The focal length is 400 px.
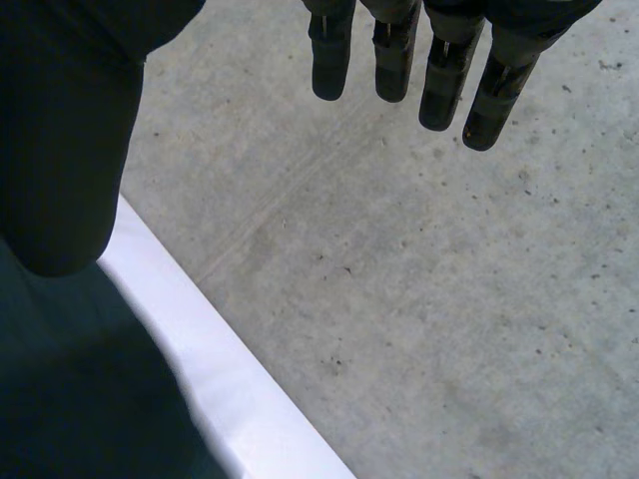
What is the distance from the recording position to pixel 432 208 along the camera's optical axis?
1.616ft

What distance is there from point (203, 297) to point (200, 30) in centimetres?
39.9

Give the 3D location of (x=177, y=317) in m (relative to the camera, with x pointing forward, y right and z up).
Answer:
(0.453, -0.160, -0.094)

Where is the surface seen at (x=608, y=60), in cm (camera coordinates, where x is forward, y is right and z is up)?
(46.9, 35.2, 21.2)

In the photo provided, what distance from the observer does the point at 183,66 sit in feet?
1.932

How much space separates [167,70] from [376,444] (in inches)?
23.61

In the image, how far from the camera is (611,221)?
1.474ft

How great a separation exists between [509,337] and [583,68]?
1.111ft

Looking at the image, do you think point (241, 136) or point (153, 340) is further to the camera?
point (241, 136)

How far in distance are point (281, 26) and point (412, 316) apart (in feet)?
1.453

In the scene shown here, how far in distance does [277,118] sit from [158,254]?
248mm

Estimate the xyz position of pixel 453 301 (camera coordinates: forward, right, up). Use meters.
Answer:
(0.475, 0.167, -0.079)

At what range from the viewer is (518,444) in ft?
1.455

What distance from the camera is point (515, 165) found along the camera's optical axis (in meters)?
0.478

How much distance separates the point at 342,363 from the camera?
49.5cm

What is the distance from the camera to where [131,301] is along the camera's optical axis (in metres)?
0.413

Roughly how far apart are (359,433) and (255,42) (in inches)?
21.67

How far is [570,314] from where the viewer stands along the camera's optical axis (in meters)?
0.447

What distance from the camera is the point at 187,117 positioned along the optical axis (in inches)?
22.74

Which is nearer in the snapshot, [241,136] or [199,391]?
[199,391]
